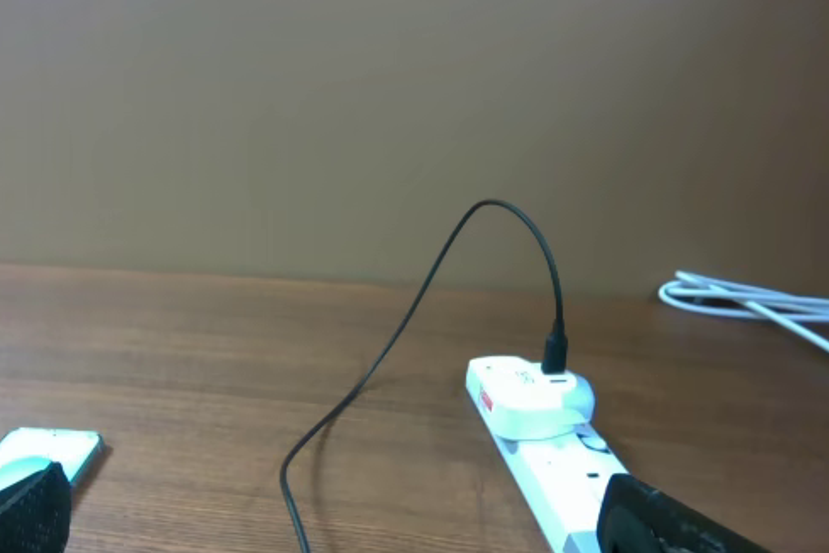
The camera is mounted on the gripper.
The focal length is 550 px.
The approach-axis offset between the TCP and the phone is 0.215 m.
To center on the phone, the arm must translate left.
